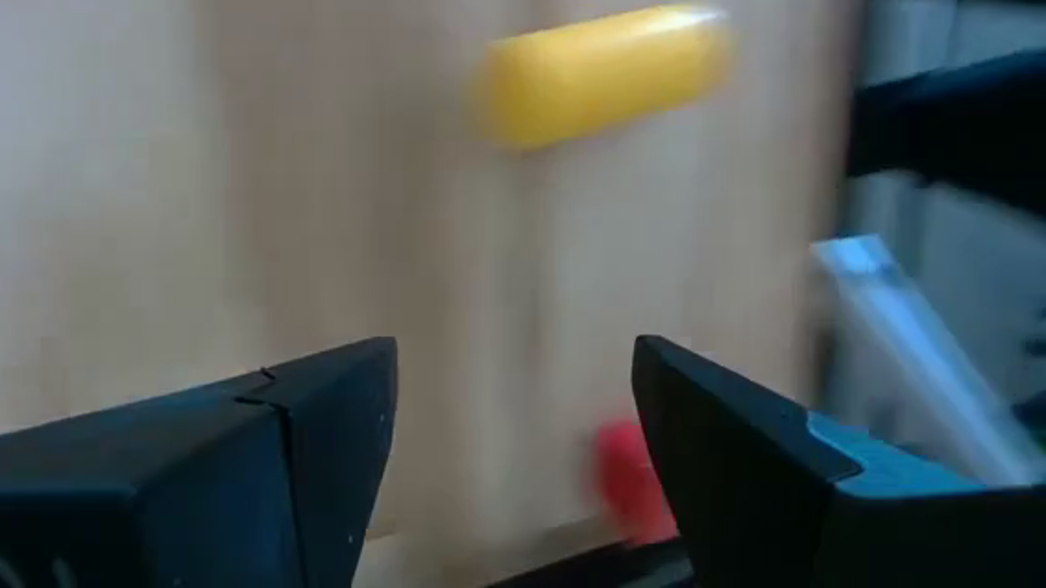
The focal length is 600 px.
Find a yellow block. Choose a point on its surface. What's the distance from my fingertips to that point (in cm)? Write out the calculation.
Where the fingertips would meet: at (516, 366), depth ≈ 11.0 cm
Yellow block: at (592, 73), depth ≈ 15.8 cm
Forward = object depth - fingertip depth = 15.8 - 11.0 = 4.8 cm
Right of the fingertips ≈ 2.5 cm
Down from the fingertips ≈ -6.9 cm
Straight-line distance = sqrt(forward^2 + right^2 + down^2) = sqrt(4.8^2 + 2.5^2 + (-6.9)^2) = 8.8 cm
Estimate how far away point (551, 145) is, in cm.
18.4
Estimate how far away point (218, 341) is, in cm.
15.5
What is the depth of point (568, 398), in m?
0.204
